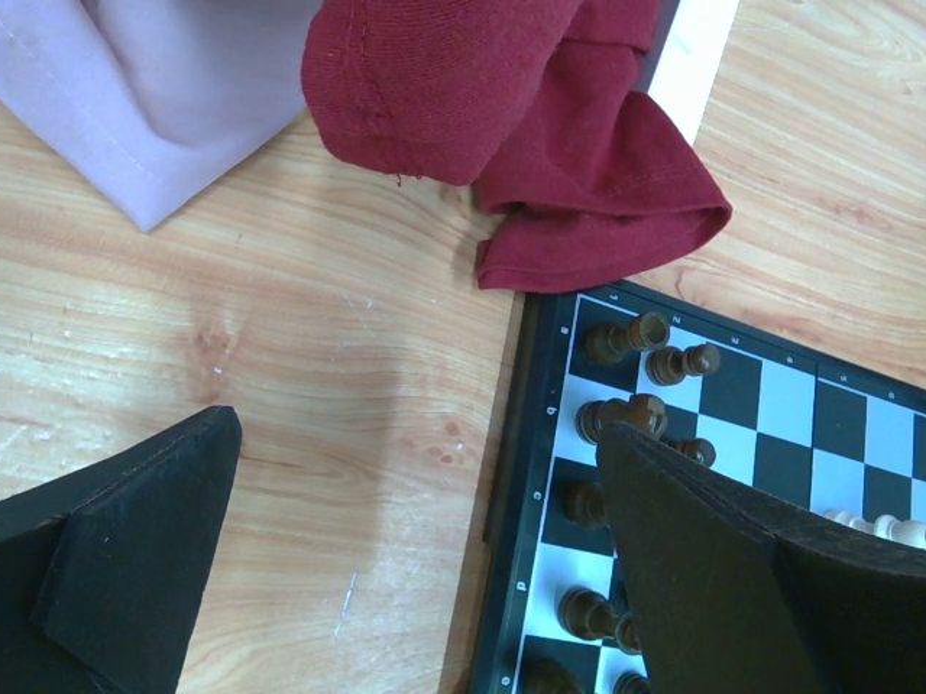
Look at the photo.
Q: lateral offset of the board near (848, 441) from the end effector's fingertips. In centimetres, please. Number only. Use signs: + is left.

-19.4

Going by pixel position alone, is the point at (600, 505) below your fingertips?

yes

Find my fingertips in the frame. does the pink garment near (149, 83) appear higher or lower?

higher

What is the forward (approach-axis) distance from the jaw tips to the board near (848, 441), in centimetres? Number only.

7.1

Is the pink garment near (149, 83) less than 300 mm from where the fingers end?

yes

